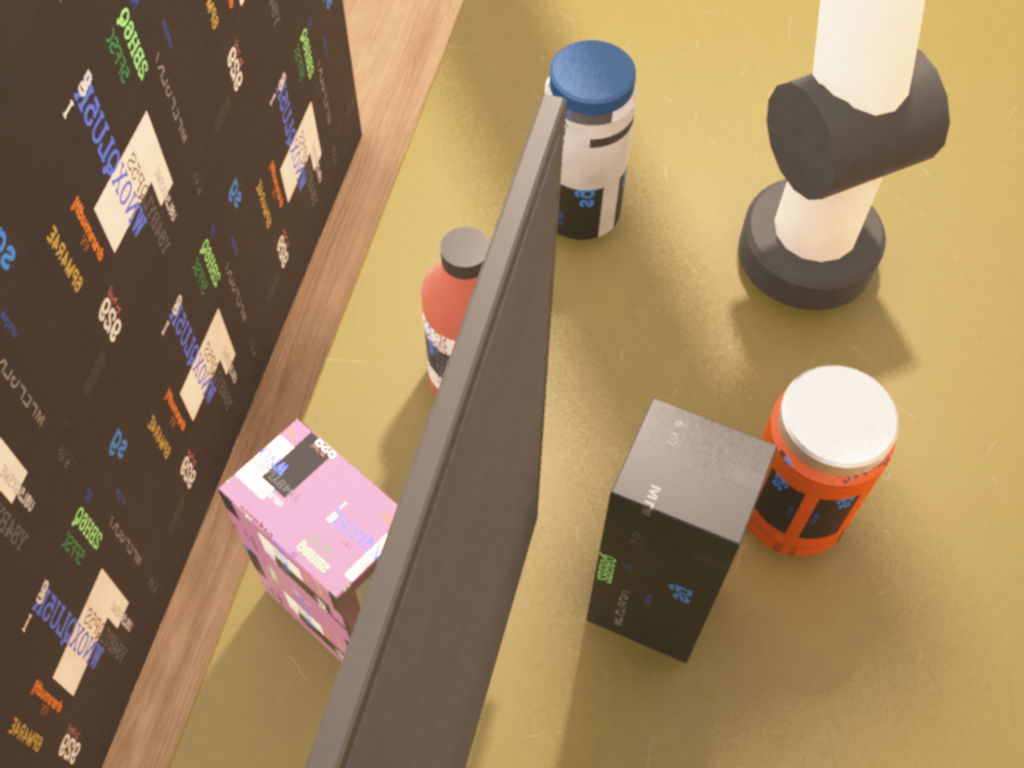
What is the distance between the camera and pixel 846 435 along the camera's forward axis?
2.258 ft

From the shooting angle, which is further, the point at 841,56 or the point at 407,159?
the point at 407,159

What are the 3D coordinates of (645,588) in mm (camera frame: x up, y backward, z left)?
(-115, -684, -75)

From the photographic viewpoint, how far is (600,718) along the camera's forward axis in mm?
740

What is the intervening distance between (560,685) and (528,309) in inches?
15.28

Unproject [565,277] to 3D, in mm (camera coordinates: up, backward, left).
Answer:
(79, -902, -40)

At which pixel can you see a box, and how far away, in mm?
[675,527], 603 mm

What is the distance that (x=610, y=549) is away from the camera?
66.0cm

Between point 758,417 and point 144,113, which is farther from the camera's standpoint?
point 144,113

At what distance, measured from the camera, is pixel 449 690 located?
1.535 ft

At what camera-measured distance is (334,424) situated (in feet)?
2.753

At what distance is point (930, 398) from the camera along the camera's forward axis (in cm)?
85.4

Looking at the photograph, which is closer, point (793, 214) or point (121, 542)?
point (793, 214)

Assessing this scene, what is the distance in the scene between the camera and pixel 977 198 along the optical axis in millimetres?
943

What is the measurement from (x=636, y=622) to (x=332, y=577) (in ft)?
0.680

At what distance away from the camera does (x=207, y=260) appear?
1.526m

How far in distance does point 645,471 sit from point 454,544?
0.238 meters

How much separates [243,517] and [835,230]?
1.475 ft
